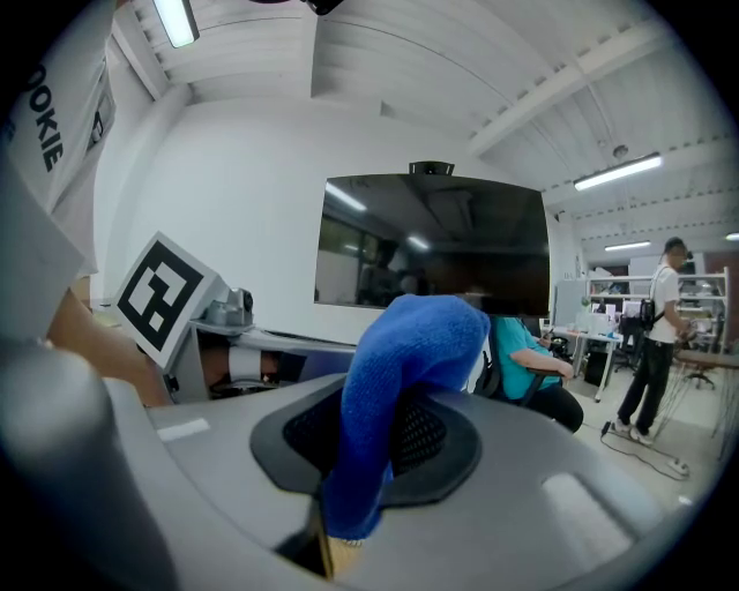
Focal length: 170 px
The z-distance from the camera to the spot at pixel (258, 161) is 107.8 cm.
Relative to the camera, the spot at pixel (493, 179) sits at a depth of 162.2 cm.
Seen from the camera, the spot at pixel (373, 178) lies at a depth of 83.1 cm.
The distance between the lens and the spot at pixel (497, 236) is 72.2 cm.
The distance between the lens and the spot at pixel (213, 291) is 8.2 cm.
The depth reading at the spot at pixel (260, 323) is 112.0 cm.
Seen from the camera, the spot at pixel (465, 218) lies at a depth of 74.9 cm.
